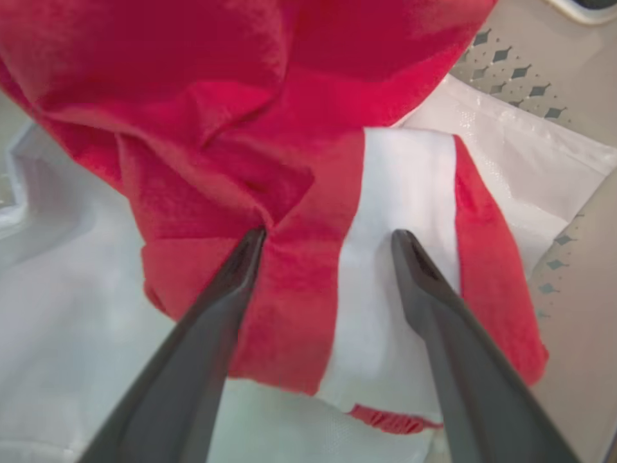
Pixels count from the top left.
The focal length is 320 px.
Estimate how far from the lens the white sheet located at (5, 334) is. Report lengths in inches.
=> 4.8 in
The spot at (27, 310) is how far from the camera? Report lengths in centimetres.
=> 12.7 cm
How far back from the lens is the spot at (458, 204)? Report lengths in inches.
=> 4.0 in
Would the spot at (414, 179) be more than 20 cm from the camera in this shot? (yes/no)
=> no
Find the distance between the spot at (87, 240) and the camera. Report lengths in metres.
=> 0.138 m
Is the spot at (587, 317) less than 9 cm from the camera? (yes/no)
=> no
